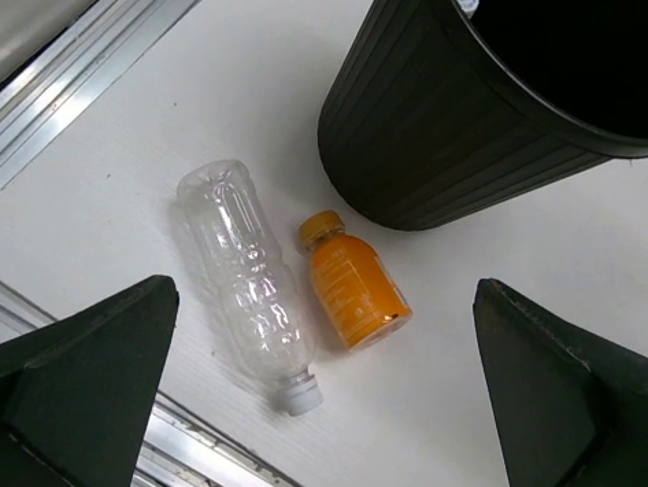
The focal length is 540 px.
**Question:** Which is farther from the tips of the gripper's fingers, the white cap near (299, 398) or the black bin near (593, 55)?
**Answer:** the black bin

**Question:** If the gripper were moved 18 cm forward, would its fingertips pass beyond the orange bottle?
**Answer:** yes

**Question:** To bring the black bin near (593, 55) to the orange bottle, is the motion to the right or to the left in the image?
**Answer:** left

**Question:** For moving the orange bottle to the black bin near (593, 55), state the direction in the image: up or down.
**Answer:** up

